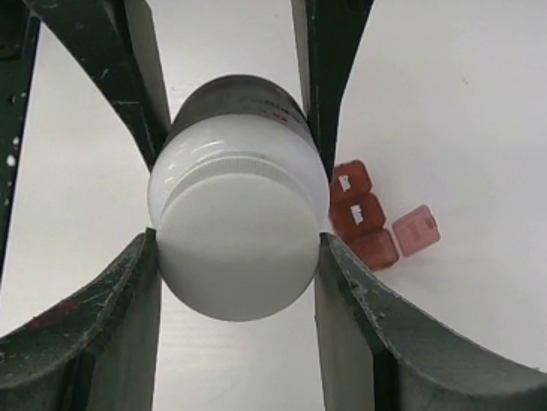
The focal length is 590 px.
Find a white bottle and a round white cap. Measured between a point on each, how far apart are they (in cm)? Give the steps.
White bottle: pixel (239, 180), depth ≈ 13.4 cm
Round white cap: pixel (239, 230), depth ≈ 13.7 cm
Gap across the image ≈ 1.2 cm
Depth gap = 13.7 - 13.4 = 0.3 cm
Total distance = sqrt(gap across the image^2 + depth gap^2) = sqrt(1.2^2 + 0.3^2) = 1.2 cm
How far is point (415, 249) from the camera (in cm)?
42.3
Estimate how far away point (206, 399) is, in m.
0.42
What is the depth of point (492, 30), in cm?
53.3
